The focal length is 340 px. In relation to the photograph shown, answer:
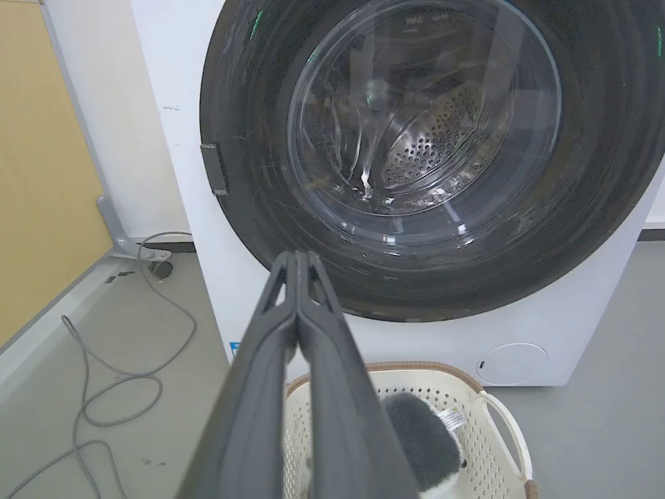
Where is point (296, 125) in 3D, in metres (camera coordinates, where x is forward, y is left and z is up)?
(0.413, 0.045, 0.154)

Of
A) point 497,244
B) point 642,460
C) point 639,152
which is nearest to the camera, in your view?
point 639,152

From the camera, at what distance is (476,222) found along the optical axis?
47.7cm

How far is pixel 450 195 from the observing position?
480mm

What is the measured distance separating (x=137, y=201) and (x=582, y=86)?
1135mm

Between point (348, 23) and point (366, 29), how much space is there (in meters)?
0.02

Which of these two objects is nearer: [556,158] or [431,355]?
[556,158]

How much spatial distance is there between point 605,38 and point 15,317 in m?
1.16

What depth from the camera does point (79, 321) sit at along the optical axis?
897mm

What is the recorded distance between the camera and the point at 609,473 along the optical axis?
53.5 centimetres

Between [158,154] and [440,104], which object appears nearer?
[440,104]

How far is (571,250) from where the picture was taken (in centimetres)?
42.7

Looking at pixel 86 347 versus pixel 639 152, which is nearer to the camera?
pixel 639 152

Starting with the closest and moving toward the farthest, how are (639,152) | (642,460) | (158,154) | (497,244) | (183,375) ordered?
(639,152)
(497,244)
(642,460)
(183,375)
(158,154)

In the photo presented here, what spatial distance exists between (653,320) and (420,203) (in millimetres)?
712

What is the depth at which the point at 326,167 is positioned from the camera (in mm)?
461

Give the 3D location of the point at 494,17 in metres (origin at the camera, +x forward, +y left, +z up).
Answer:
(0.348, -0.167, 0.239)

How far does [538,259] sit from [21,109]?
1.10 metres

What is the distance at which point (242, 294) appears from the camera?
0.54m

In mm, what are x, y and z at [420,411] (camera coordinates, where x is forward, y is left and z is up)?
(500, -125, -233)

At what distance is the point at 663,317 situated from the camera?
79.8 centimetres

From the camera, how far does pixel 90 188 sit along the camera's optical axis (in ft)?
3.13

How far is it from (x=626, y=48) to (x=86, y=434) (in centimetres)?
98.2
